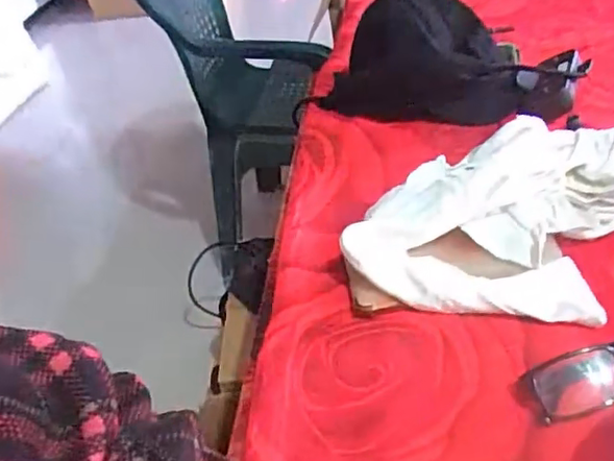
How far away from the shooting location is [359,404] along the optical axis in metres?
0.393

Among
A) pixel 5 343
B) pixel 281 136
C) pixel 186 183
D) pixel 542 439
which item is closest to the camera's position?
pixel 5 343

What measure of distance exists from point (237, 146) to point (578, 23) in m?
0.548

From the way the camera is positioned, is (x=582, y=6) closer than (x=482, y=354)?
No

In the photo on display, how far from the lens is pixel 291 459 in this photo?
1.217 feet

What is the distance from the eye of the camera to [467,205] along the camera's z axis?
466 millimetres

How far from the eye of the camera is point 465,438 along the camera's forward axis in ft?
1.186

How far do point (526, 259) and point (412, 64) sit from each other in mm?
280

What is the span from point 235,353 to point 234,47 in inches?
17.03

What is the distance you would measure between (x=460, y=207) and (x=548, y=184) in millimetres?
73

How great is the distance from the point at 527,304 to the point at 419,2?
1.222 feet

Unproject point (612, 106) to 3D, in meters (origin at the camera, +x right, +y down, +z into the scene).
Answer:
(0.326, -0.133, 0.635)

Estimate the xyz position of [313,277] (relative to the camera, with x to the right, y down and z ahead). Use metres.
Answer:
(0.006, 0.037, 0.494)

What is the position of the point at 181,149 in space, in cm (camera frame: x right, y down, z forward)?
(-37.2, -24.5, 197.8)

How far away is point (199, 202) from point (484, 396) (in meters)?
1.681

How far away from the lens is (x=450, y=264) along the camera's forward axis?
463mm

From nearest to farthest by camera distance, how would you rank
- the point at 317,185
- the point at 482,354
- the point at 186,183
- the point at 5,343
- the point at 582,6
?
1. the point at 5,343
2. the point at 482,354
3. the point at 317,185
4. the point at 582,6
5. the point at 186,183

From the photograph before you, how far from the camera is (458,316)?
436mm

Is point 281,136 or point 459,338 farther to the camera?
point 281,136

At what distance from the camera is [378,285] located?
45.4 cm

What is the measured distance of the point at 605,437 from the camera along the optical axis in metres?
0.347

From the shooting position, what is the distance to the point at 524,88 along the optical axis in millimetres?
626

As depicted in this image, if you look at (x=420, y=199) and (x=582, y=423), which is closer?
(x=582, y=423)
